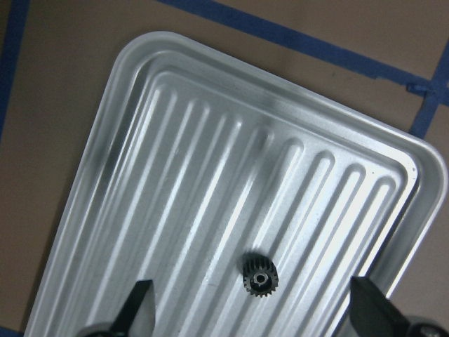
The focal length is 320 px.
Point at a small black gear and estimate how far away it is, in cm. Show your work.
Pixel: (261, 280)
Edge pixels: (260, 256), (260, 296)
Span in pixels = 296 - 256 = 40 px
Actual span ≈ 2.3 cm
Distance = focal length × actual span / span in pixels = 320 × 2.3 / 40 = 18.4 cm
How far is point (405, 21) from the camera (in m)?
0.176
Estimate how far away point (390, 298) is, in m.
0.207
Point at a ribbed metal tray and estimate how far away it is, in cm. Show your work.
Pixel: (215, 161)
Edge pixels: (76, 176), (395, 285)
Span in pixels = √((395 - 76)² + (285 - 176)²) = 337 px
Actual span ≈ 20.0 cm
Distance = focal length × actual span / span in pixels = 320 × 20.0 / 337 = 19.0 cm
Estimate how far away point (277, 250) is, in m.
0.201
